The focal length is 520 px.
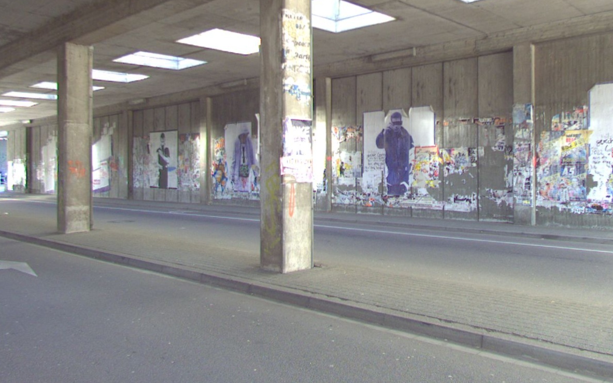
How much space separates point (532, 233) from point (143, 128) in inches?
818

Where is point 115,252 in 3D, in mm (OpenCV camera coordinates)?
(-3189, 987, 9134)

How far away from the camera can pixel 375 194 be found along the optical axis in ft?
53.2

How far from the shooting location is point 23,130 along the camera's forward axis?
38624 mm

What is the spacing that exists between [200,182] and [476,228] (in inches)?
530

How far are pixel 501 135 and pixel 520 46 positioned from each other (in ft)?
7.32

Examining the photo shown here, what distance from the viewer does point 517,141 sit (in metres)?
12.6

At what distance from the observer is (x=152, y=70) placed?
18.2m

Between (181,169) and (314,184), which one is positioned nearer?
(314,184)

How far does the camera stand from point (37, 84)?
2105cm

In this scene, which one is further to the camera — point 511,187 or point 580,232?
point 511,187

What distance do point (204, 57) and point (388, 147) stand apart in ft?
20.6

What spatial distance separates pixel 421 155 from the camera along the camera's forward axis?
14.9m

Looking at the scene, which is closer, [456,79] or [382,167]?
[456,79]

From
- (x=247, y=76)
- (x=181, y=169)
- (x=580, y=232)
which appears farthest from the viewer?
(x=181, y=169)

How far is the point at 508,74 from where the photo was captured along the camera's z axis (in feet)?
42.4

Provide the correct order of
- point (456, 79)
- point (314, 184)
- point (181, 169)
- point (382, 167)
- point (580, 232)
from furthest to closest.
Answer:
point (181, 169) → point (382, 167) → point (456, 79) → point (580, 232) → point (314, 184)

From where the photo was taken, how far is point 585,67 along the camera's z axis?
37.8 feet

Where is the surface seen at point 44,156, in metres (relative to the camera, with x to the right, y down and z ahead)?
(-17.52, -2.38, 36.64)

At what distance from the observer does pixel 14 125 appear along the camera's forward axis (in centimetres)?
4006

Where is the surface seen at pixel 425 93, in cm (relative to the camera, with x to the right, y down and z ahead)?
(348, -278, 1479)

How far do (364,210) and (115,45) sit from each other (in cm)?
860

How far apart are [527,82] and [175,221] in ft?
36.8
